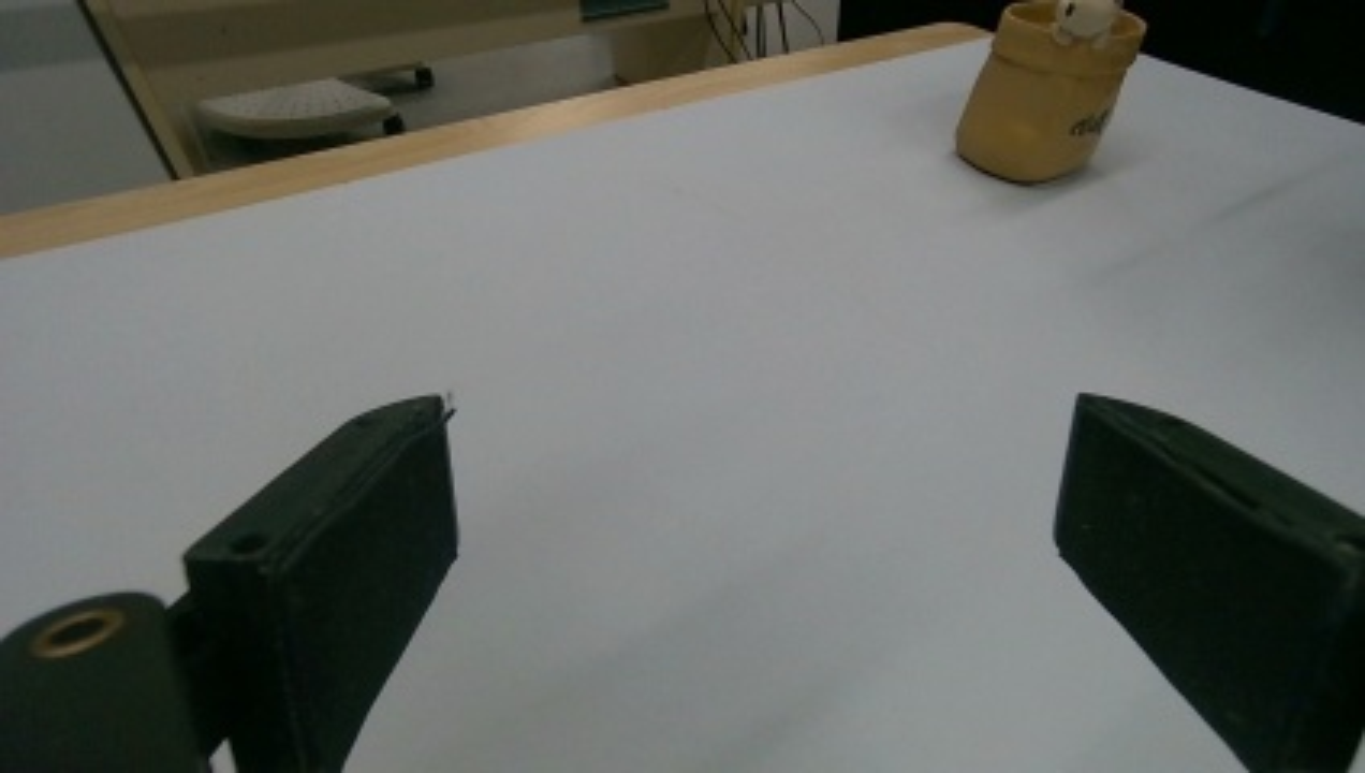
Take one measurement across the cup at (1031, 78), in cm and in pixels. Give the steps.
Physical span ≈ 7.2 cm
Edge pixels: (986, 60), (1111, 111)
Span in pixels = √((1111 - 986)² + (111 - 60)²) = 135 px
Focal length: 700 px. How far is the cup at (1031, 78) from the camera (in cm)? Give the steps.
Distance from the camera = focal length × physical span / span in pixels = 700 × 7.2 / 135 = 37.3 cm
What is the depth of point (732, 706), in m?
0.179
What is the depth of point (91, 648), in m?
0.056
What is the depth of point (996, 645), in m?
0.193
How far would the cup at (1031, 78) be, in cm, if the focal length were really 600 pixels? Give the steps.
Distance from the camera = focal length × physical span / span in pixels = 600 × 7.2 / 135 = 32.0 cm
